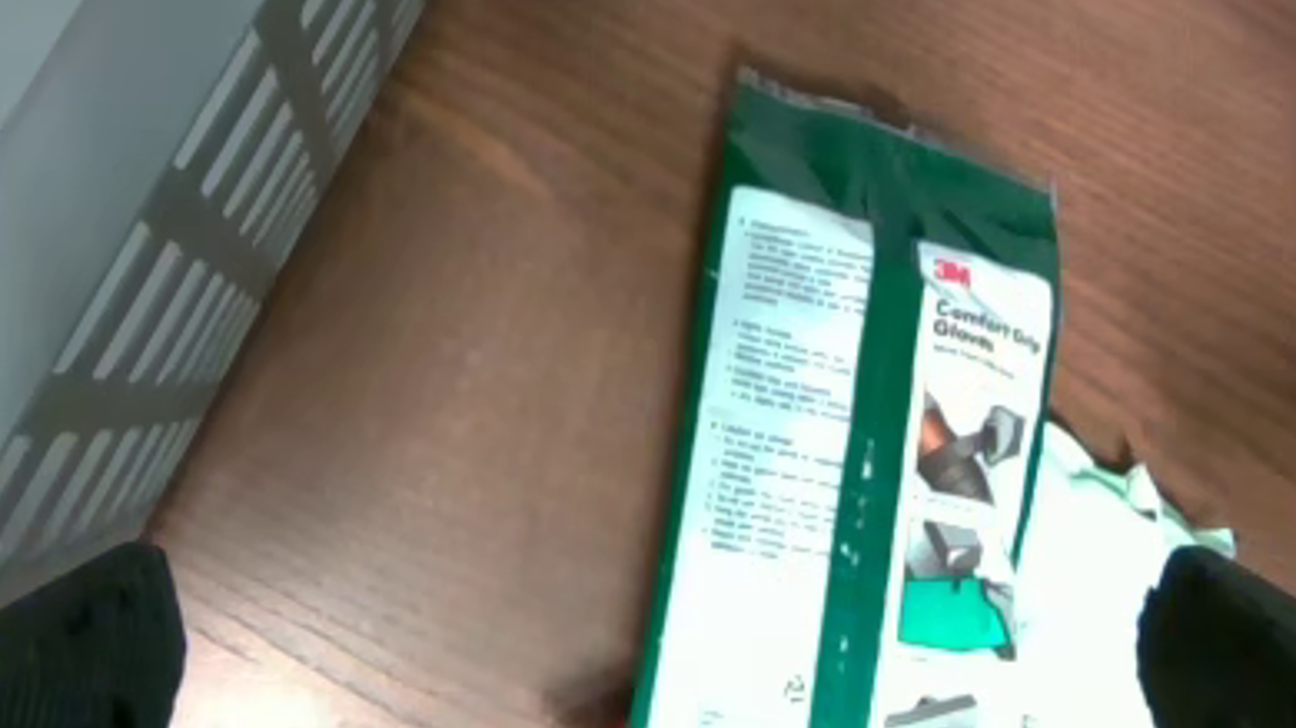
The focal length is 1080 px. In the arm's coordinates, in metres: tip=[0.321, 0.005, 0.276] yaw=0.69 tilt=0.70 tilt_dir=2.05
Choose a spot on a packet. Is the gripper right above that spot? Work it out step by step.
Packet: pixel (825, 709)
Going straight down, the gripper lands at: (500, 504)
Gap right in the picture ≈ 0.099 m
Gap up in the picture ≈ -0.058 m
Picture right, in the arm's axes = (cos(yaw), sin(yaw)) = (cos(0.69), sin(0.69)) = (0.771, 0.637)
Picture up, in the arm's axes = (-sin(yaw), cos(yaw)) = (-0.637, 0.771)
Move = gap right · picture right + gap up · picture up = 0.099 · (0.771, 0.637) + (-0.058) · (-0.637, 0.771) = (0.113, 0.018) m
New position = tip + move = (0.321, 0.005) + (0.113, 0.018) = (0.434, 0.023) m
Length of the move = √(0.113² + 0.018²) = 0.114 m
Lined up (within 0.02 m)? 0.114 ≥ 0.02, so no
